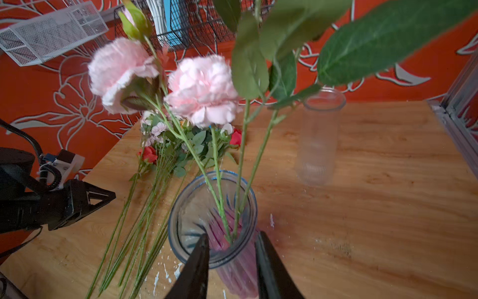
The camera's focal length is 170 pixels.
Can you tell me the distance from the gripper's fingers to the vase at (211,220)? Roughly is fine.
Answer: roughly 14 cm
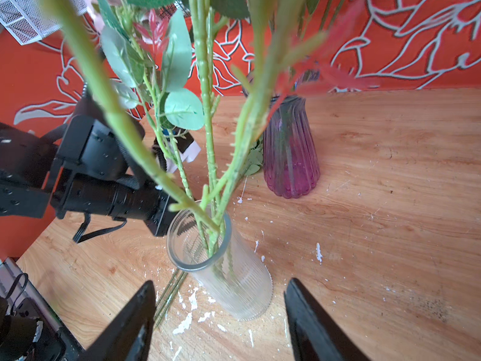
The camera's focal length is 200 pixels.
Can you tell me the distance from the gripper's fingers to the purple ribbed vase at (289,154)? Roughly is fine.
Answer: roughly 27 cm
